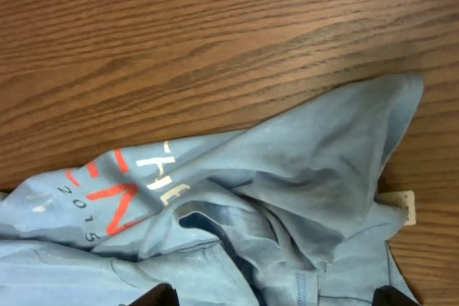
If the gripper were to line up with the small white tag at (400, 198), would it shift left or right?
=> right
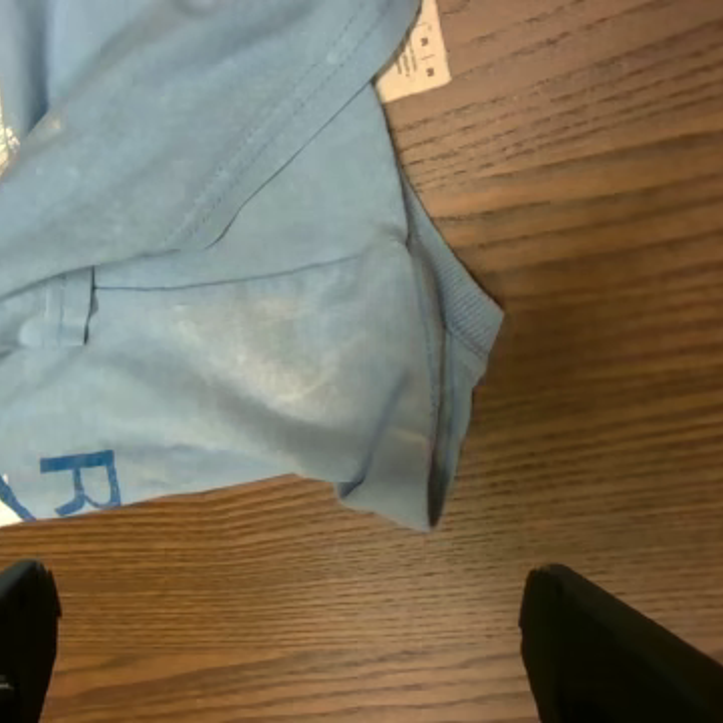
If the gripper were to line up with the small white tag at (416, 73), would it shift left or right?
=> right
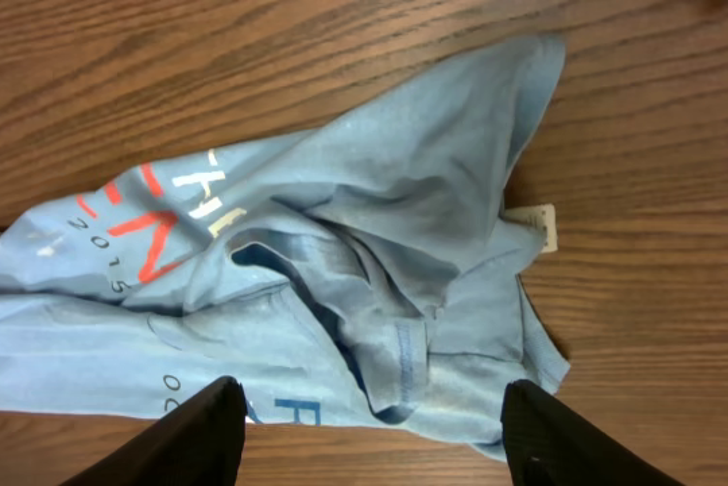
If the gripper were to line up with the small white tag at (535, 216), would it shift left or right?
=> right
